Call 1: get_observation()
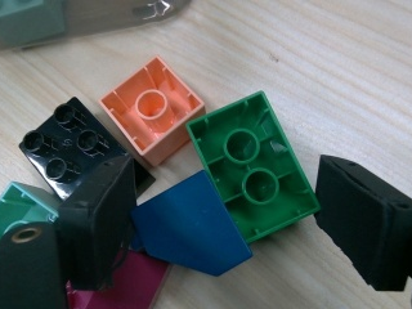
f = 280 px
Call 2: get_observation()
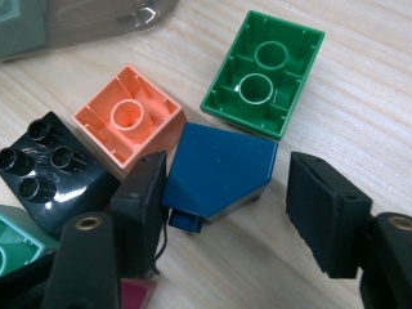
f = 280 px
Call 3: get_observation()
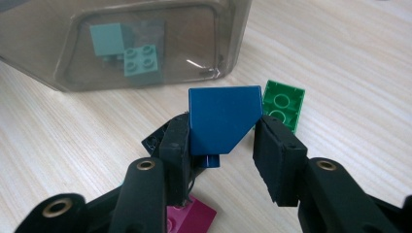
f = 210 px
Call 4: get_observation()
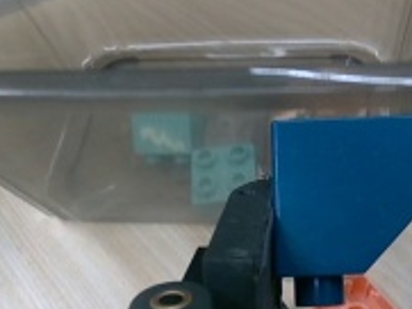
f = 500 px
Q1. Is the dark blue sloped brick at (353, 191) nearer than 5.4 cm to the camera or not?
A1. no

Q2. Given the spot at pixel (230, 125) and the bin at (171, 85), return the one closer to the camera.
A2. the bin at (171, 85)

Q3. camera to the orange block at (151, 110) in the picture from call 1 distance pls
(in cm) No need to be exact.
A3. ~12 cm

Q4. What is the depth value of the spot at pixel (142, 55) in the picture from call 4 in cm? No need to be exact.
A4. ~34 cm

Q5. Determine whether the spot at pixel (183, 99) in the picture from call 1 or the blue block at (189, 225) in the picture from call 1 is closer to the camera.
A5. the blue block at (189, 225) in the picture from call 1

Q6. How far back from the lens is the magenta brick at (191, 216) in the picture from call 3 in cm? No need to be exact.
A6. ~14 cm

